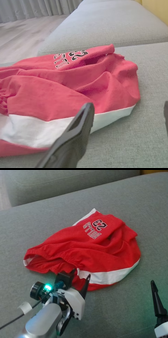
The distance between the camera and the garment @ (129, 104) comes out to 8.6 in.
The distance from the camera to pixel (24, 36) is 99.9 in.
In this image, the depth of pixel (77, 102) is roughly 8.6 in.
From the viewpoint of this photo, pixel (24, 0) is 146.3 in away.
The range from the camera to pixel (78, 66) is 11.4 in.
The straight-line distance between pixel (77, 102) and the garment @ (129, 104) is 2.6 in.
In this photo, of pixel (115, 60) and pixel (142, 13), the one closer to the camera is pixel (115, 60).
